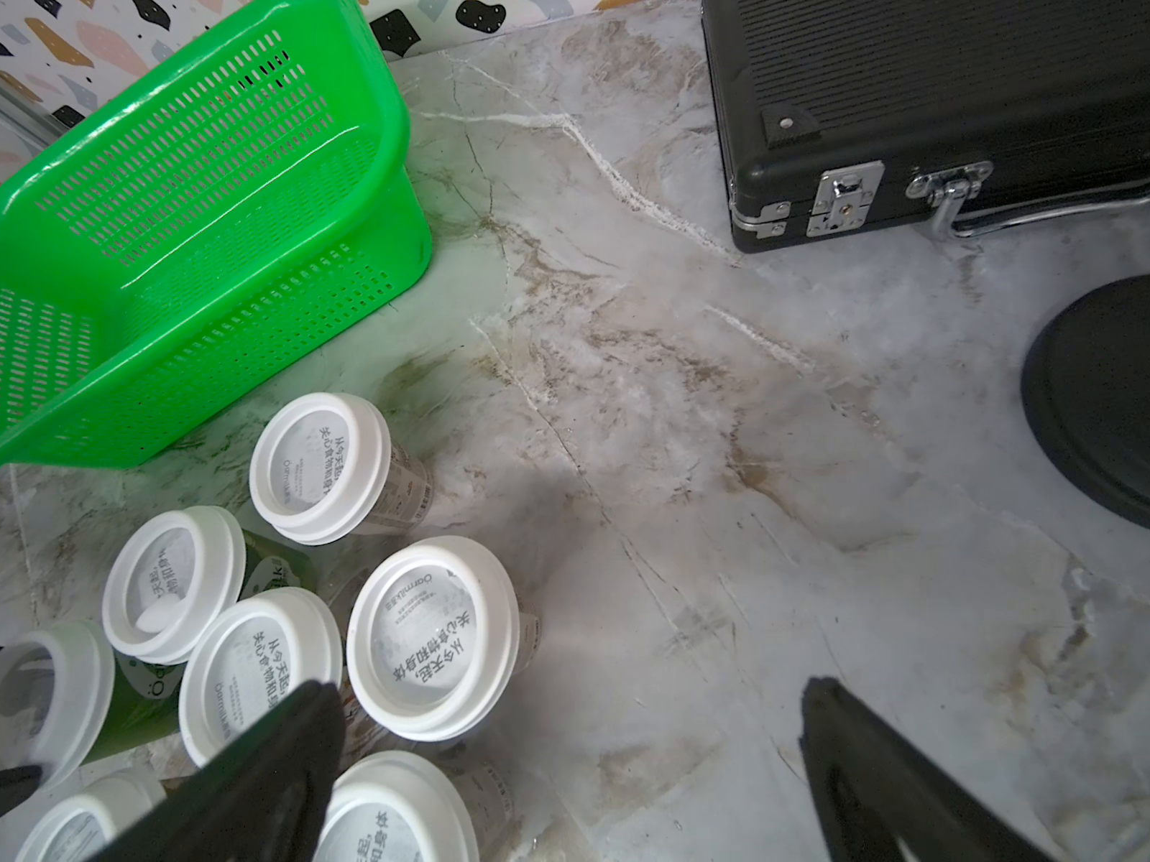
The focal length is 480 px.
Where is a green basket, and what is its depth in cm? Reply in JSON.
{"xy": [215, 225], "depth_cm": 44.0}
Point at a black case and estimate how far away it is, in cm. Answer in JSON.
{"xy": [1043, 91], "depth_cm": 20.7}
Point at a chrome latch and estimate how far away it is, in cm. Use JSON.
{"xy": [847, 189], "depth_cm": 23.6}
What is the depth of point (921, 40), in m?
0.233
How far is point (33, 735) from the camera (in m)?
0.224
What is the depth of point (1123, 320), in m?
0.210
